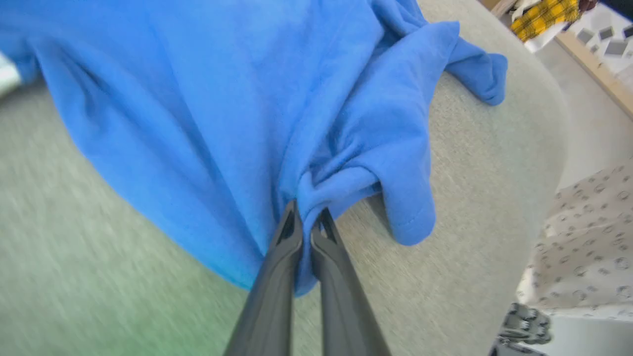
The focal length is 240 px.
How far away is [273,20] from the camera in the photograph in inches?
5.59

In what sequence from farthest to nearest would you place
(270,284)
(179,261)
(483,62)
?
(483,62) > (179,261) > (270,284)

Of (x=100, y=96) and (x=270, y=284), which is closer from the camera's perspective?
(x=270, y=284)

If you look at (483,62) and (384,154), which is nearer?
(384,154)

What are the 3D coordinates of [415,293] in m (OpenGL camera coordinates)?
(0.057, -0.070, -0.139)

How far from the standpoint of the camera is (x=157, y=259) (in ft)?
0.327

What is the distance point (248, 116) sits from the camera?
11.7cm

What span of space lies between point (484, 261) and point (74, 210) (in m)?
0.235

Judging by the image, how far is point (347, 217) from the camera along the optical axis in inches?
5.41

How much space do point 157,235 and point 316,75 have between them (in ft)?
0.379

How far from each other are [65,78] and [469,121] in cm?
26.8

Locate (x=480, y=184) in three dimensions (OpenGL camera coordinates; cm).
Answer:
(13.1, -1.1, -19.4)

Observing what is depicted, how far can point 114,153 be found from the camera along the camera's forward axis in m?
0.098

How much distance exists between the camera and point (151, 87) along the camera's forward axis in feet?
0.369

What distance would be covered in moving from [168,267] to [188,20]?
117 mm

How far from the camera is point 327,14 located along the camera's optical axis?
0.539ft

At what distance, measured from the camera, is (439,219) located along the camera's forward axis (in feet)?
0.537

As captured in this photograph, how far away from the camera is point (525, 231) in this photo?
0.201 meters

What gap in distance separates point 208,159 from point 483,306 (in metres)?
0.192

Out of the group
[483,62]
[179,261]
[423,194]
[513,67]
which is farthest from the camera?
[513,67]

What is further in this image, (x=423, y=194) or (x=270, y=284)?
(x=423, y=194)

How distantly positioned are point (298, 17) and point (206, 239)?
0.138 metres

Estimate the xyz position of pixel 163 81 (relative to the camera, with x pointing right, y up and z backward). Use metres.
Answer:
(-0.073, 0.043, -0.115)
